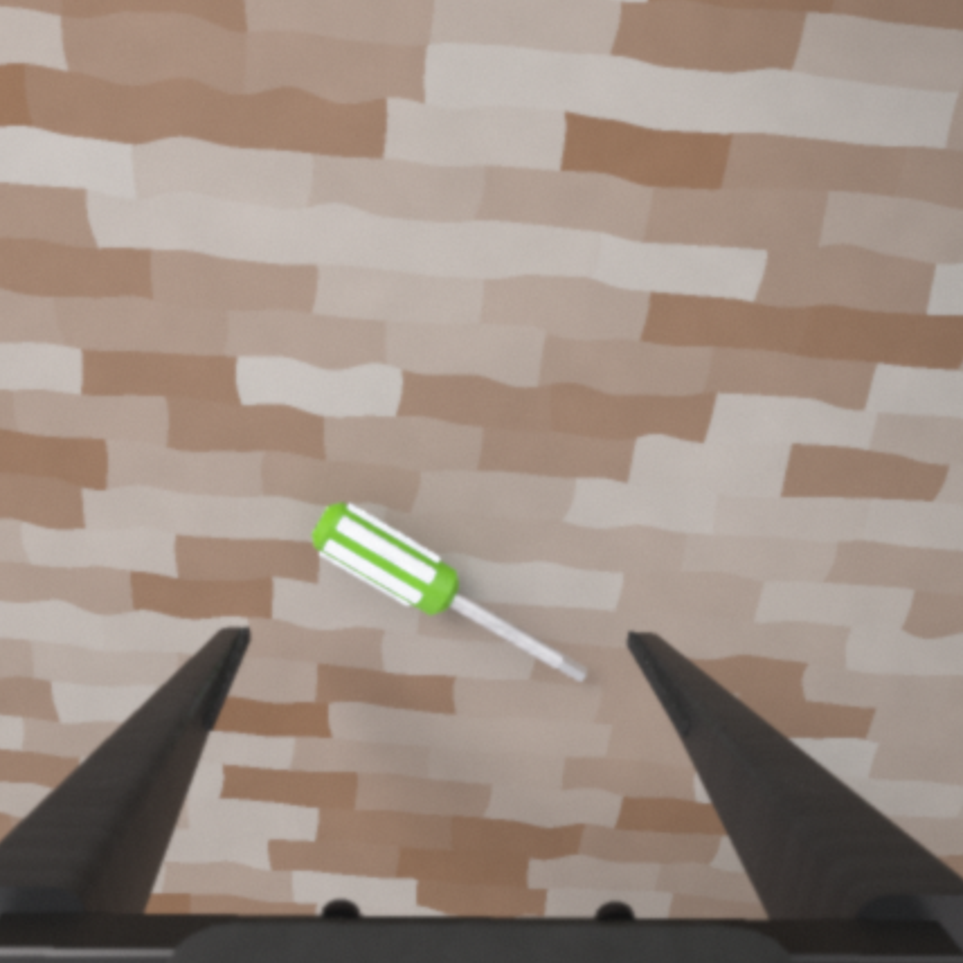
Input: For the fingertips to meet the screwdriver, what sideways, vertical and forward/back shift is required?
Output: left: 0.005 m, up: 0.004 m, forward: 0.028 m
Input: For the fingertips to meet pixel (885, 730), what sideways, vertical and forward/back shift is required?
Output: right: 0.158 m, down: 0.060 m, forward: 0.040 m
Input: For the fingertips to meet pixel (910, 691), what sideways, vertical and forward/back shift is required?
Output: right: 0.163 m, down: 0.045 m, forward: 0.040 m
